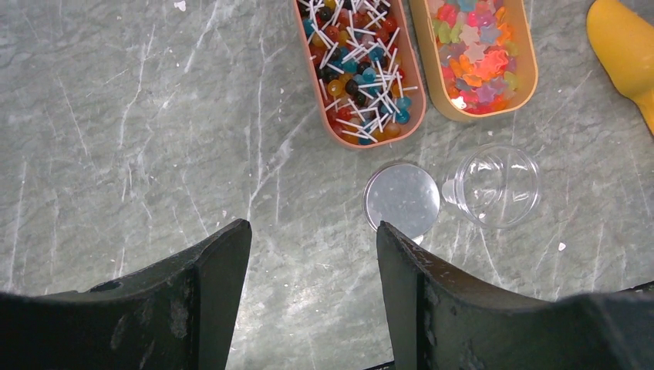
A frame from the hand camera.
Prompt: What is the separation between the fingertips and the yellow scoop? Round it.
Response: Roughly 43 centimeters

